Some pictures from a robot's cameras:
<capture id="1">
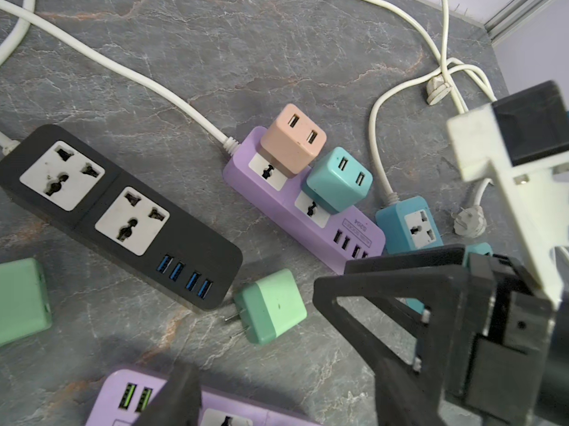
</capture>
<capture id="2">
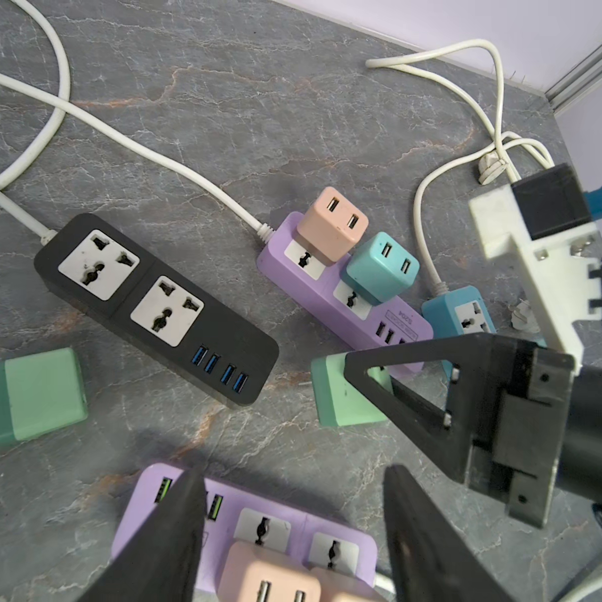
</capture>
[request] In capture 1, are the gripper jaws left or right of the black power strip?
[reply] Right.
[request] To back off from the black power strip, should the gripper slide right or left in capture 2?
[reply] Right.
